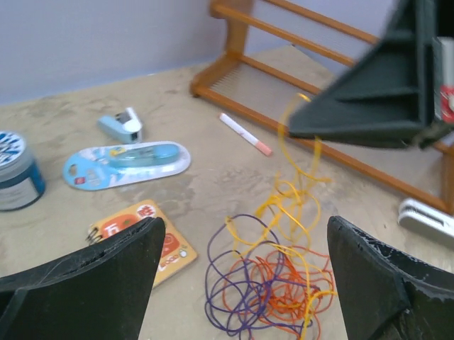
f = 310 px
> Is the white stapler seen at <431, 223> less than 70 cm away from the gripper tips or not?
yes
